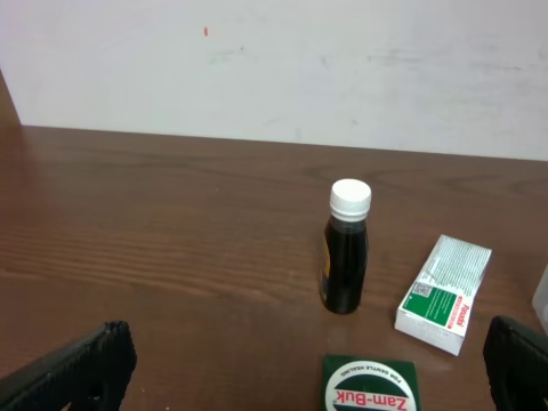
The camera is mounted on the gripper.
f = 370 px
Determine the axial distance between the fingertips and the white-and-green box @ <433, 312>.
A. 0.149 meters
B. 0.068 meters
A
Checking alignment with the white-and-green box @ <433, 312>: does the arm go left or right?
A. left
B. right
B
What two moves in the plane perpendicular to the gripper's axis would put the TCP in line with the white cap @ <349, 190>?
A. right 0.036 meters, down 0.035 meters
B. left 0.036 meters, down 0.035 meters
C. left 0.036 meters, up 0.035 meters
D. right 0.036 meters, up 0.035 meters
A
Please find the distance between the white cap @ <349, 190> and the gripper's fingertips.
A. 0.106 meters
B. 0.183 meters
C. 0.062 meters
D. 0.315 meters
B
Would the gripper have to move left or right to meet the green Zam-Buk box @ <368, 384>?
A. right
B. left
A
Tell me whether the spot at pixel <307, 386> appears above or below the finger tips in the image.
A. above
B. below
B
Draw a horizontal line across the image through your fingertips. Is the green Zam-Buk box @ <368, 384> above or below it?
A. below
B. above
A
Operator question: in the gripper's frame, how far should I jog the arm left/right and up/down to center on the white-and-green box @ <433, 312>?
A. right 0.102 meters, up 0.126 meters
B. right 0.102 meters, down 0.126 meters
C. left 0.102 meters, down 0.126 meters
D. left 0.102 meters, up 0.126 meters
B
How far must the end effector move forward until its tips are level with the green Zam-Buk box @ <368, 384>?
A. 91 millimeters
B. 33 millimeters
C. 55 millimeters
A
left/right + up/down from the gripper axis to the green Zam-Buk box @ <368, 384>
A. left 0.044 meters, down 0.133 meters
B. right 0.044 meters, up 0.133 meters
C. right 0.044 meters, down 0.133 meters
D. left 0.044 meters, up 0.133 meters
C
